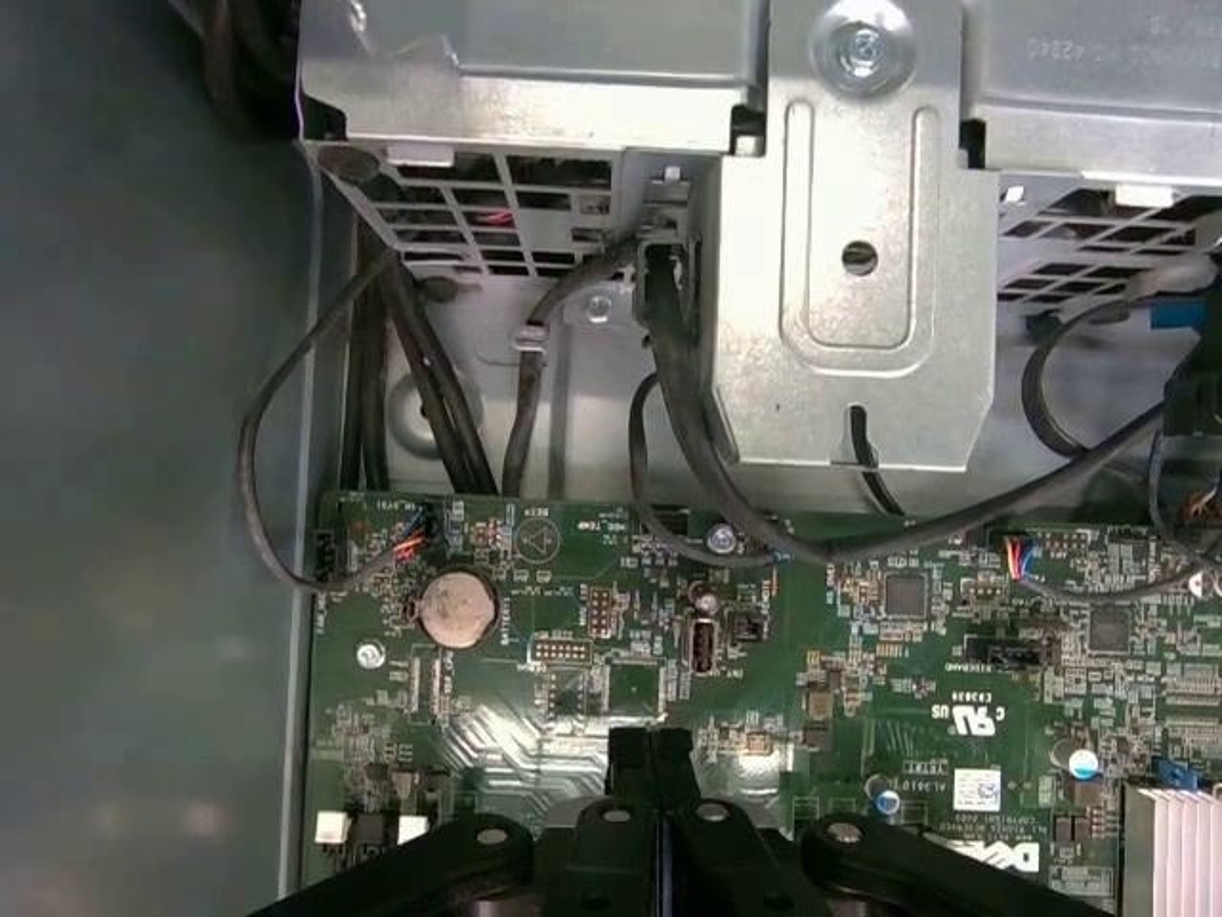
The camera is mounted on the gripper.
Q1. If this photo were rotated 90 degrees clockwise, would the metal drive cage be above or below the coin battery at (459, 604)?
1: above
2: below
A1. 2

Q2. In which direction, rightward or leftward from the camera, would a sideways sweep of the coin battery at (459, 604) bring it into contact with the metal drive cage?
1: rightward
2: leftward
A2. 1

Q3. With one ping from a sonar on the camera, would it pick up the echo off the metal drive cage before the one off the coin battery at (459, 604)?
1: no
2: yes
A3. 2

